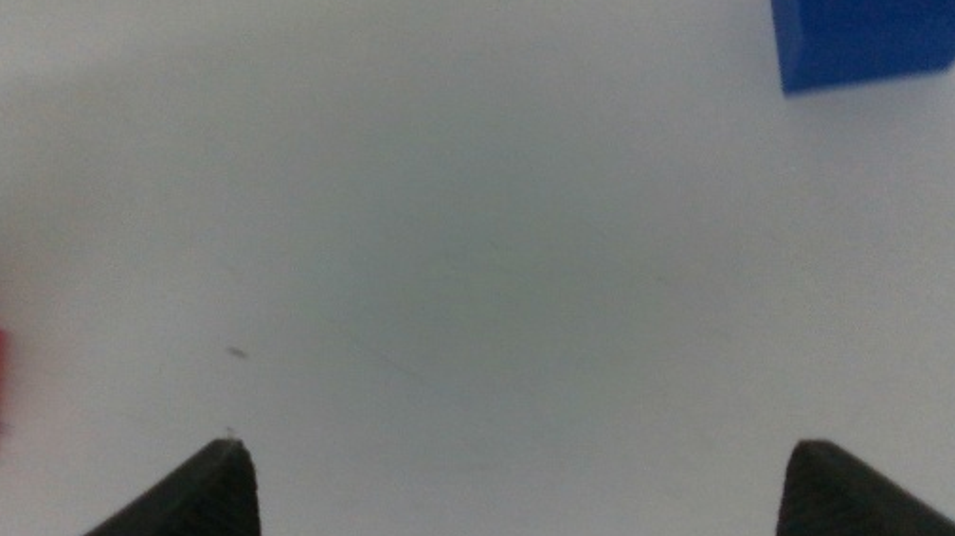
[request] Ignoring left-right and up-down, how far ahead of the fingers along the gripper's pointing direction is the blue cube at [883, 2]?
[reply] 5.6 in
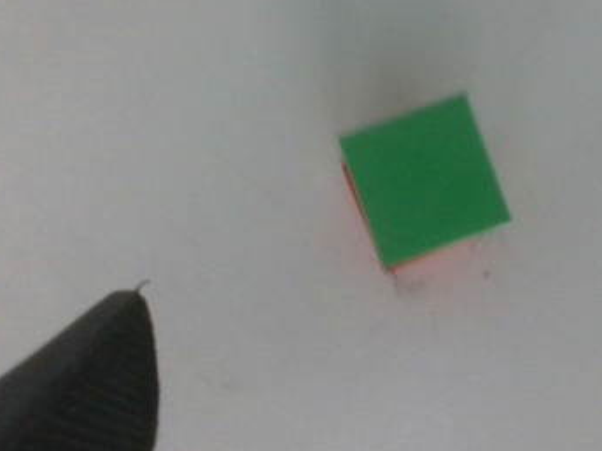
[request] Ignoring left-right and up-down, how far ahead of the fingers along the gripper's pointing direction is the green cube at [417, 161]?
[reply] 6.2 in
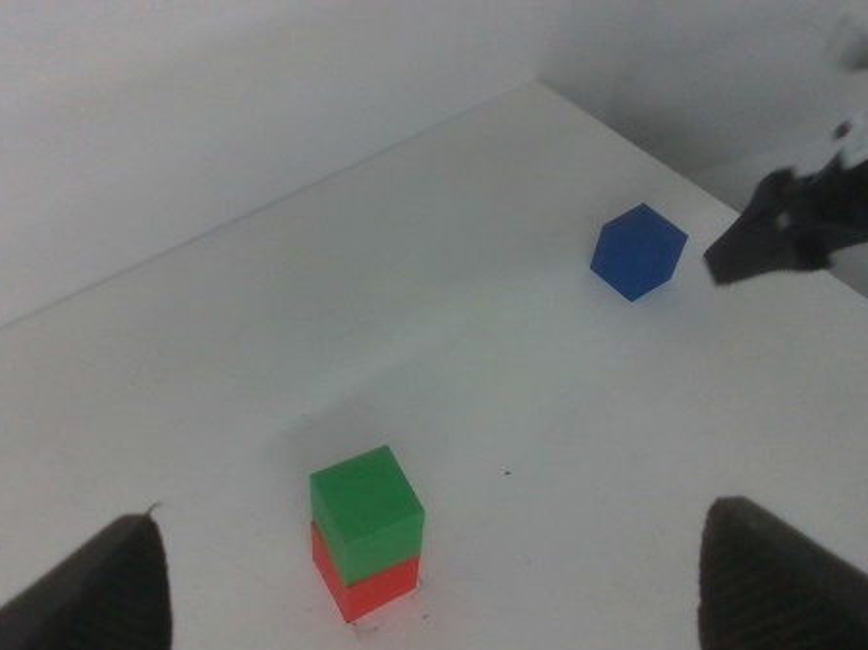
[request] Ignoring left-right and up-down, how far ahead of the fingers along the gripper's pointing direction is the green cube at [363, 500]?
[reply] 12.7 in
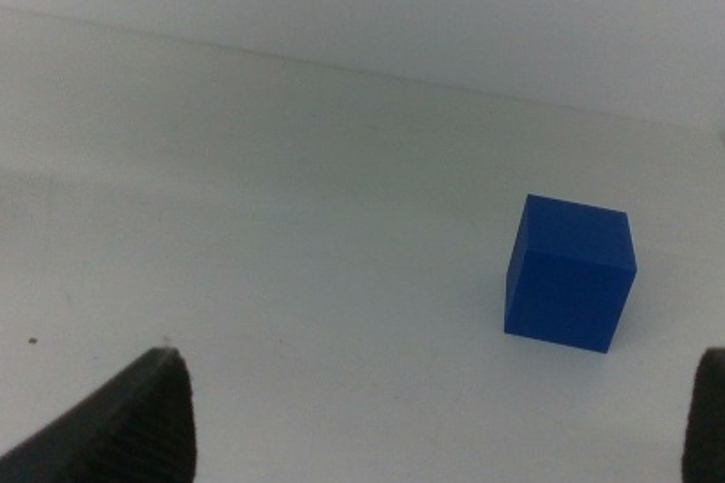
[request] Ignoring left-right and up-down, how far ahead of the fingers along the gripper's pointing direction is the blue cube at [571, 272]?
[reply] 8.9 in
